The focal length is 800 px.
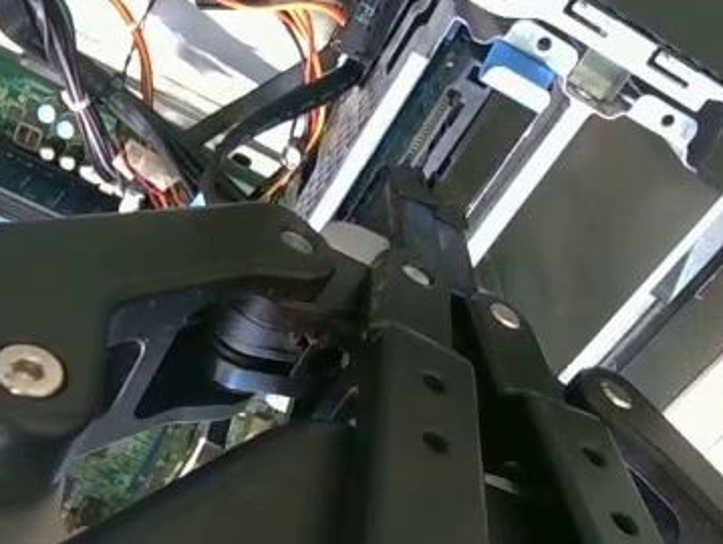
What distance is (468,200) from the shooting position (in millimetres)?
207

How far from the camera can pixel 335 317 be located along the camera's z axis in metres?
0.114

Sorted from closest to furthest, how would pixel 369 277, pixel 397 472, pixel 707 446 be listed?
pixel 397 472 → pixel 369 277 → pixel 707 446

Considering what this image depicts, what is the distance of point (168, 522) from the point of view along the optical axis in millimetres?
67

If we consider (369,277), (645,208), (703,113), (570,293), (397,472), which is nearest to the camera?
(397,472)

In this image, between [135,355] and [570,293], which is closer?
[135,355]

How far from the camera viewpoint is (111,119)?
294 mm

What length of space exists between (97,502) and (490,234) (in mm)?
350

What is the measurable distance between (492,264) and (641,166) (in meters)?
0.104

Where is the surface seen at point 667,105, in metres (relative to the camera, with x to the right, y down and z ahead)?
(0.071, -0.039, 0.186)

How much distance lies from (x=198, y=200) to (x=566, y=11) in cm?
16.5

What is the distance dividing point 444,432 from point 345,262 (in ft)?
0.151

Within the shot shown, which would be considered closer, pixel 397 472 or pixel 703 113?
pixel 397 472

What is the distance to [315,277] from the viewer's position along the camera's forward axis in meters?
0.114

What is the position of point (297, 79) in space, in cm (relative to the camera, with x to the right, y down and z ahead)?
(-2.4, -7.1, 29.6)

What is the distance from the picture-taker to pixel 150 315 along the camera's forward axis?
9.1cm

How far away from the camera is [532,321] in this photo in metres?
0.299

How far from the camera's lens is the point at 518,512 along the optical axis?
90 millimetres

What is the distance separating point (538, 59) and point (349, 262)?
3.32 inches

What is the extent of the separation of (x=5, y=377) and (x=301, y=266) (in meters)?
0.051

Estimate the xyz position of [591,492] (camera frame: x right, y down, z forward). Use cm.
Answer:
(2.5, 2.4, 8.7)

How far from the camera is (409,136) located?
20.4cm

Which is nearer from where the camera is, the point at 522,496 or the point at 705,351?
the point at 522,496
